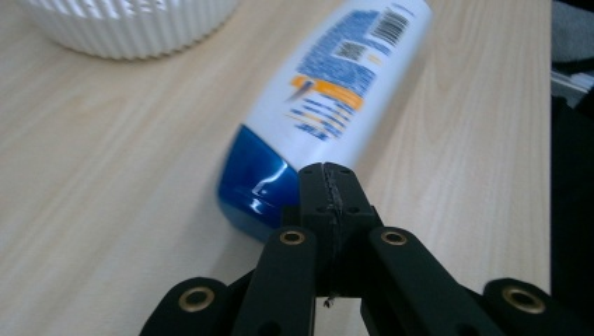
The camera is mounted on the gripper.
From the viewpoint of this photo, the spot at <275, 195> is 104 millimetres away.
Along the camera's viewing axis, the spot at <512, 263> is 145 millimetres out.
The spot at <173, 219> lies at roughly 139 millimetres from the camera.
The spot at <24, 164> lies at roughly 144 millimetres from the camera.
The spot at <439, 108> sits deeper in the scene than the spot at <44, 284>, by 65 millimetres.
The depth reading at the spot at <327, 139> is 130 millimetres.
